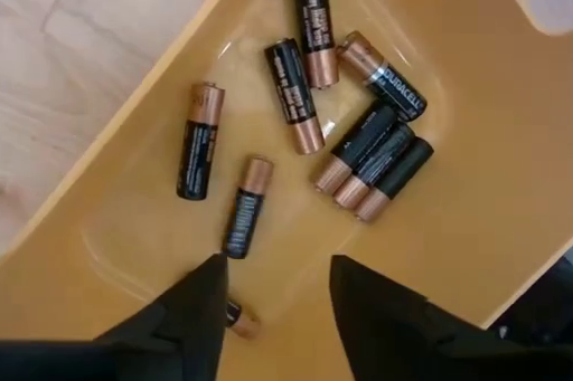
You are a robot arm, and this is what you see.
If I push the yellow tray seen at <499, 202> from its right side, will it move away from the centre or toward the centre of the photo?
toward the centre
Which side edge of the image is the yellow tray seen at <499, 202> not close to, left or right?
left
